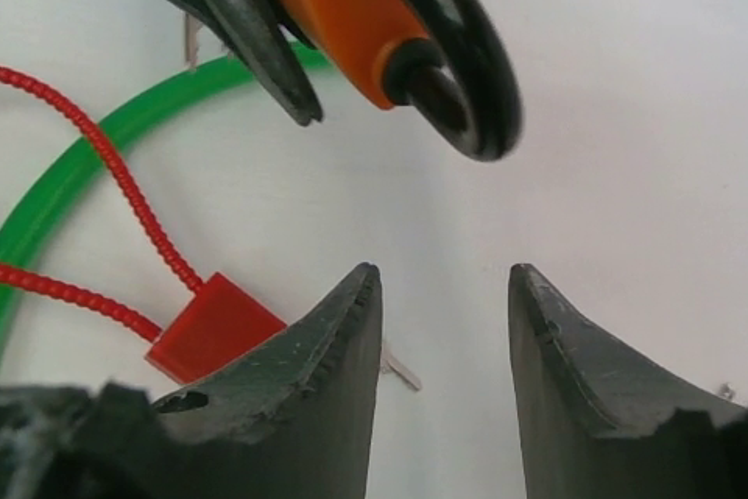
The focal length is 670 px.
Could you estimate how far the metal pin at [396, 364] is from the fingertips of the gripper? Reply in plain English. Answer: That's about 0.111 metres.
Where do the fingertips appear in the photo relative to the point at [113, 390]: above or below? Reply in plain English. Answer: The fingertips appear above the point at [113, 390] in the photo.
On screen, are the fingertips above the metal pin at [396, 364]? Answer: Yes.
